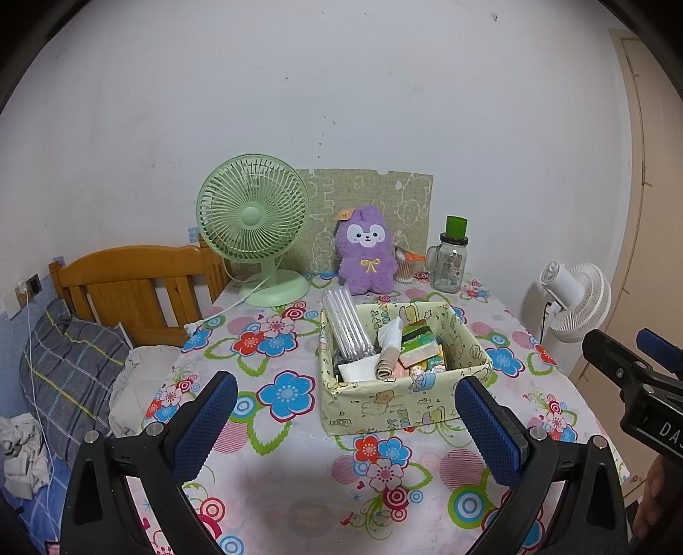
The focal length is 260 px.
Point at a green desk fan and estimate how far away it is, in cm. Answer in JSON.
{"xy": [252, 203], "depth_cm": 41.6}
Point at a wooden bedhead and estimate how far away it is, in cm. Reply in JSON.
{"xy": [119, 276], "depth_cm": 64.3}
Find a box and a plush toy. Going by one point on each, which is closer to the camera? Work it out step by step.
Box: pixel (392, 403), depth ≈ 26.1 cm
Plush toy: pixel (368, 267), depth ≈ 59.0 cm
Depths: 26.1 < 59.0
Closer: box
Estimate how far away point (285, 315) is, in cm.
53.4
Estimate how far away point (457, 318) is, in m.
0.35
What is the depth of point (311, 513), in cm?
19.9
